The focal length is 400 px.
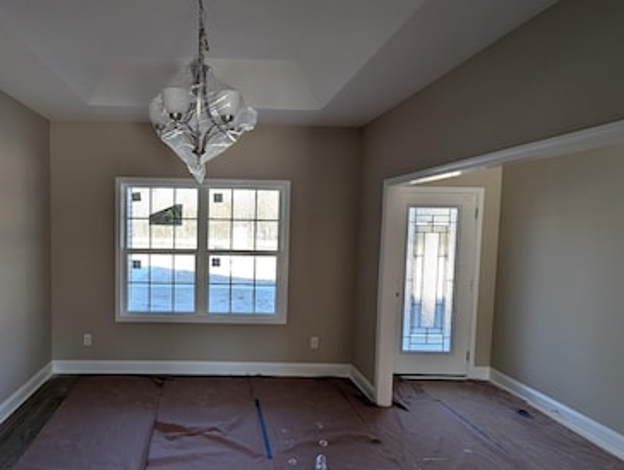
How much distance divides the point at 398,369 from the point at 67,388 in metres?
3.34

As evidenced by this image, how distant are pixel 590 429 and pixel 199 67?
151 inches

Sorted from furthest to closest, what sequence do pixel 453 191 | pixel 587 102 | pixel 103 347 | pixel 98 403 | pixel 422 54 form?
pixel 453 191, pixel 103 347, pixel 98 403, pixel 422 54, pixel 587 102

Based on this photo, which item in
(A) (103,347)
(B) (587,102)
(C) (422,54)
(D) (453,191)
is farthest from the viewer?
(D) (453,191)

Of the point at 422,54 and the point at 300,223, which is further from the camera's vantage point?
the point at 300,223

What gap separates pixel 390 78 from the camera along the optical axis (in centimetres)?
285

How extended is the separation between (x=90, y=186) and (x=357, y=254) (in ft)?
9.17

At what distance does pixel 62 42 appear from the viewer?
85.2 inches

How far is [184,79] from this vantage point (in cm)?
248

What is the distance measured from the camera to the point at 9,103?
2.66m

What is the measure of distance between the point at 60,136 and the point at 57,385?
242cm

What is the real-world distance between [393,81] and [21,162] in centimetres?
296

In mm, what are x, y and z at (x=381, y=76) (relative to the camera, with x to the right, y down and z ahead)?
(384, -1025, 2794)

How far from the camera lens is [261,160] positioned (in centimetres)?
398

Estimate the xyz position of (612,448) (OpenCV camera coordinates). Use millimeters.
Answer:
(2018, 1524, 3364)

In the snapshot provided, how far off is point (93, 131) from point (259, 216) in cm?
187

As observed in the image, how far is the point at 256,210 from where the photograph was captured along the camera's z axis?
4.03 metres

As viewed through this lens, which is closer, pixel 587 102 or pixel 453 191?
pixel 587 102

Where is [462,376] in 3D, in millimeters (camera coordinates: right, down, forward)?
(1424, 1467, 4524)

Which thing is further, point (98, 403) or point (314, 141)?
point (314, 141)

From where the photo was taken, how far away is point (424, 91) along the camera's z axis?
3.15m

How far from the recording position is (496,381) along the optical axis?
14.7 ft

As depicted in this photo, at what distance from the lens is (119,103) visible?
304cm
